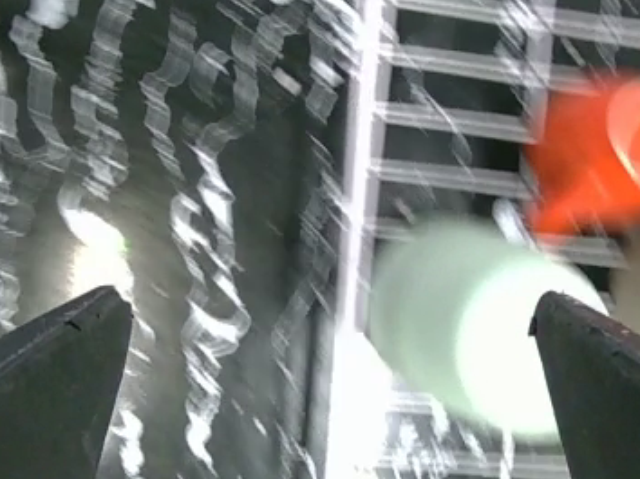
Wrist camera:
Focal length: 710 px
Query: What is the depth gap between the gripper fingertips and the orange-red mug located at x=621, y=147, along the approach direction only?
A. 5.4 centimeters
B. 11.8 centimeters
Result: B
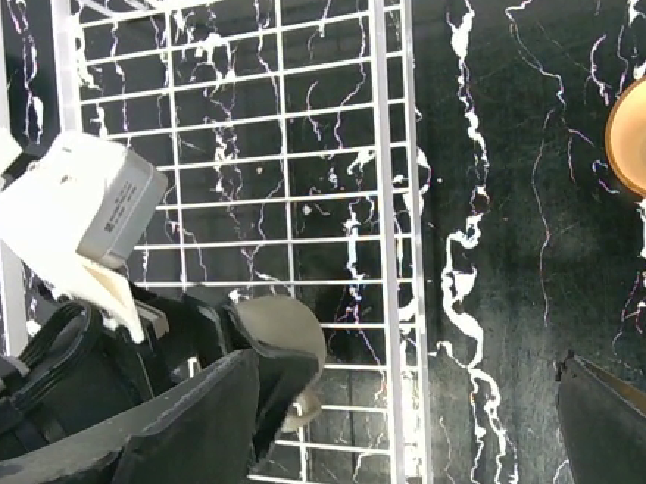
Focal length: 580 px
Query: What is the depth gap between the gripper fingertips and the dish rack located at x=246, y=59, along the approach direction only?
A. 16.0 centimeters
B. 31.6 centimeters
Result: B
